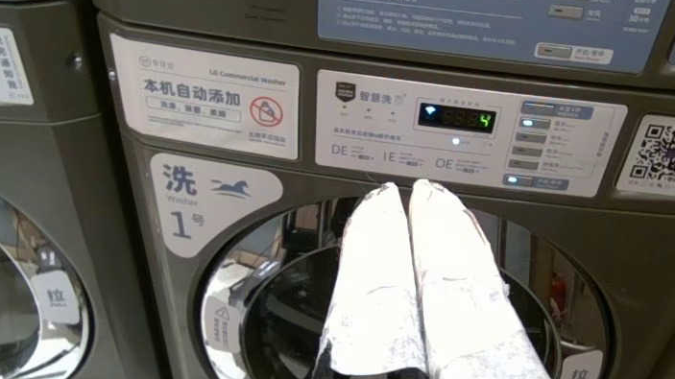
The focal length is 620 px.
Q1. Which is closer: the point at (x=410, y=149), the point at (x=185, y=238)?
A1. the point at (x=410, y=149)

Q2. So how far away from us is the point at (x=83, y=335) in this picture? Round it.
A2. 92cm

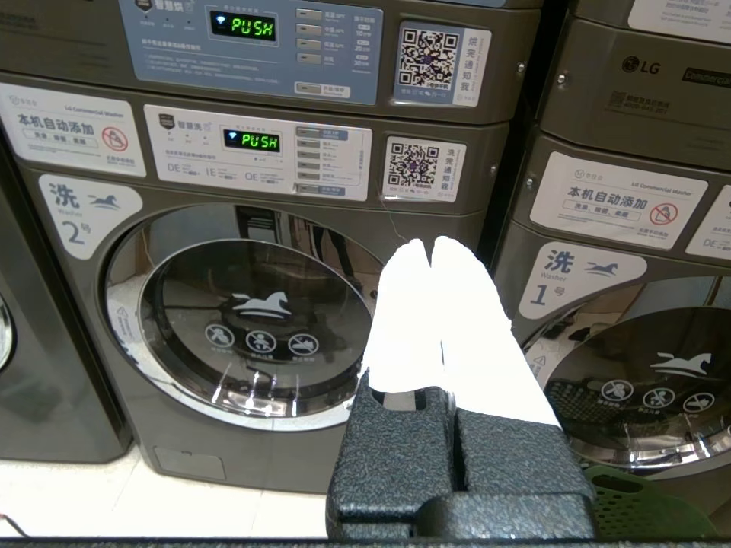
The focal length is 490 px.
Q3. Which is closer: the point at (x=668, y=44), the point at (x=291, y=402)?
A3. the point at (x=668, y=44)

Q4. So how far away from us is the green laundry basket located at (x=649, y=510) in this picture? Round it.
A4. 101cm

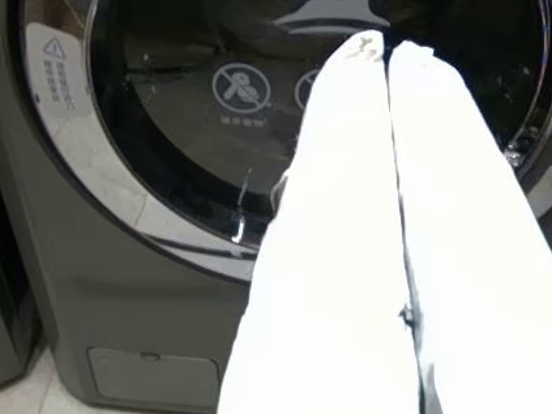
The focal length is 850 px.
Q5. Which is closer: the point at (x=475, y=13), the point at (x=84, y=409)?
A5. the point at (x=475, y=13)

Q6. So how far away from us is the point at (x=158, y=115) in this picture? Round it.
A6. 80cm

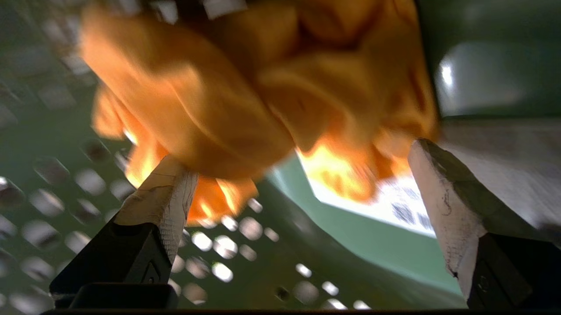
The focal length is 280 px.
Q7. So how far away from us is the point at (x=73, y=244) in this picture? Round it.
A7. 22cm

